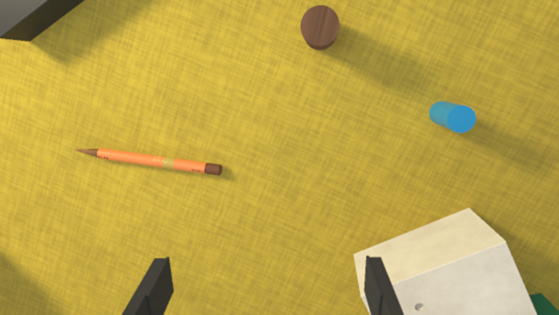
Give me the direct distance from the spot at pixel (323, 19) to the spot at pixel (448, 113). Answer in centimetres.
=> 11.3 cm
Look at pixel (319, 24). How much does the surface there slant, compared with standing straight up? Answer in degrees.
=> 90°
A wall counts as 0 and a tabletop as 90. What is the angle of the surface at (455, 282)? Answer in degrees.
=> 90°
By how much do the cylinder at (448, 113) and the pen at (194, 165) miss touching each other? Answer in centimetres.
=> 18.9 cm
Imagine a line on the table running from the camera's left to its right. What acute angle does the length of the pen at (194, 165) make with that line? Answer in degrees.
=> 6°
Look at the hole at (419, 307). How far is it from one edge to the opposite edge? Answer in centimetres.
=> 0.7 cm
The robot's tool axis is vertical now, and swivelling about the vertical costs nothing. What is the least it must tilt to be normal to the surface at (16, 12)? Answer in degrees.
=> 0°
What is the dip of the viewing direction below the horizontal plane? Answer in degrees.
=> 76°
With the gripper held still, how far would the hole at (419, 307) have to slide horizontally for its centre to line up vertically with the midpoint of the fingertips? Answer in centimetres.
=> 13.5 cm
